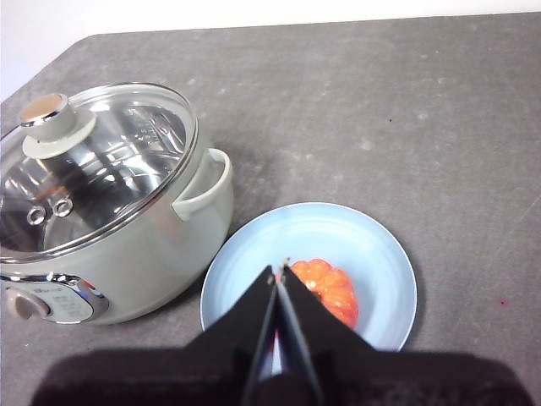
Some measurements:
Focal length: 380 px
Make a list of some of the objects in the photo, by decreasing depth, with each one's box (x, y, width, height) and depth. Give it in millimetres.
1. white electric cooking pot: [0, 84, 233, 240], 481 mm
2. light blue plate: [200, 203, 217, 147], 368 mm
3. orange pumpkin: [291, 259, 67, 69], 314 mm

